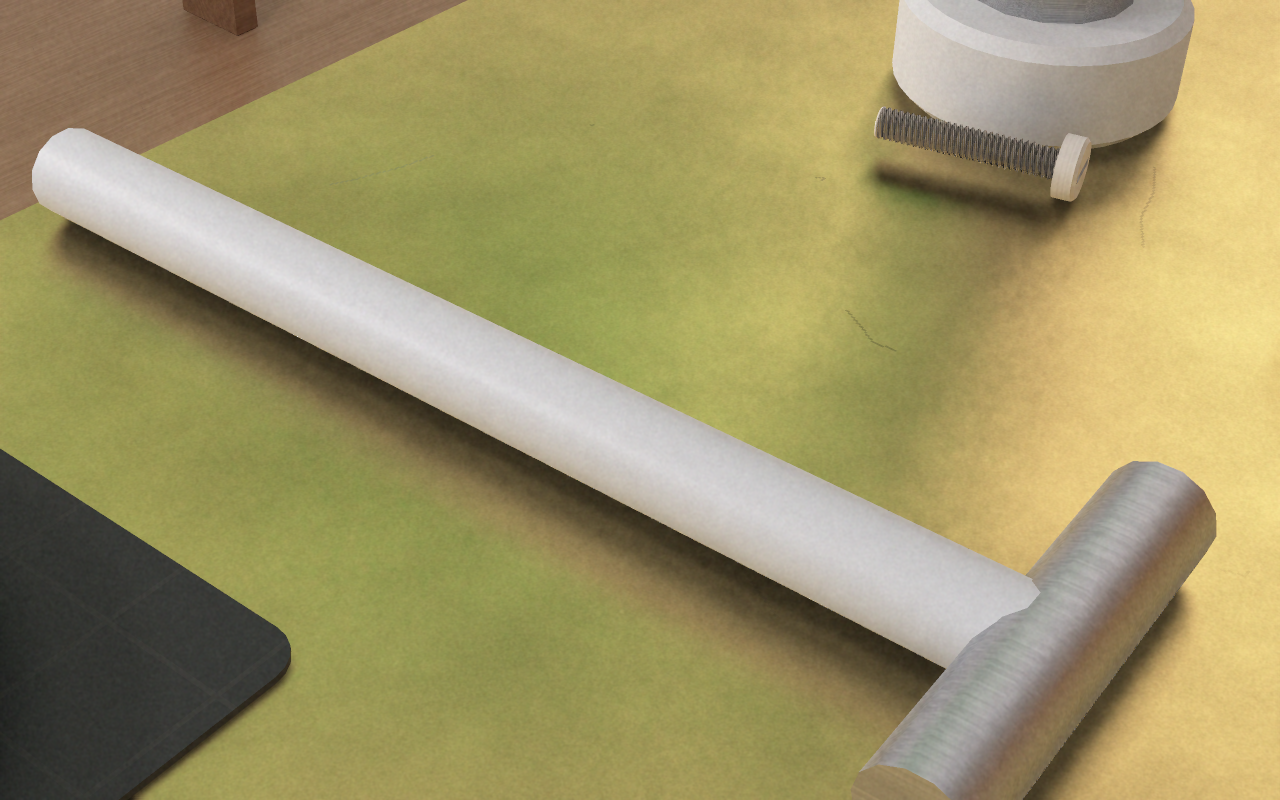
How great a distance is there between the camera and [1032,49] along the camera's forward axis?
0.54 metres

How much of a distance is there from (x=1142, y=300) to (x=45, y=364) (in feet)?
0.95

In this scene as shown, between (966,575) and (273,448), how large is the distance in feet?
0.56

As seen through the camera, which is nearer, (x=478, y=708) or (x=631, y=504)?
(x=478, y=708)

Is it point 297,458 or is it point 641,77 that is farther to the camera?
point 641,77

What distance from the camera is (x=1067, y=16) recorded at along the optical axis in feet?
1.81

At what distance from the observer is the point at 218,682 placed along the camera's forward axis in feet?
1.26

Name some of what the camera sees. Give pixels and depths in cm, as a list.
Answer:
- bolt (992, 149): 54.1 cm

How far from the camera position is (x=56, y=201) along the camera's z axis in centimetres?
50.7

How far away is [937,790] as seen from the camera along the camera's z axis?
33.6 cm

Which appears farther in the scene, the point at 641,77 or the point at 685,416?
the point at 641,77

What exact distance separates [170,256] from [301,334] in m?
0.05

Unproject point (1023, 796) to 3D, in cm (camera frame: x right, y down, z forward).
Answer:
(7.3, 7.5, 35.1)

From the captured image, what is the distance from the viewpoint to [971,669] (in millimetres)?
360

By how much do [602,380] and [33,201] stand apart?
197.4 centimetres

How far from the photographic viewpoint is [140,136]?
2375 millimetres

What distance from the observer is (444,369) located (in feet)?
1.44

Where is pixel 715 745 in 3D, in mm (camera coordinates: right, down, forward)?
(15, 70, 376)
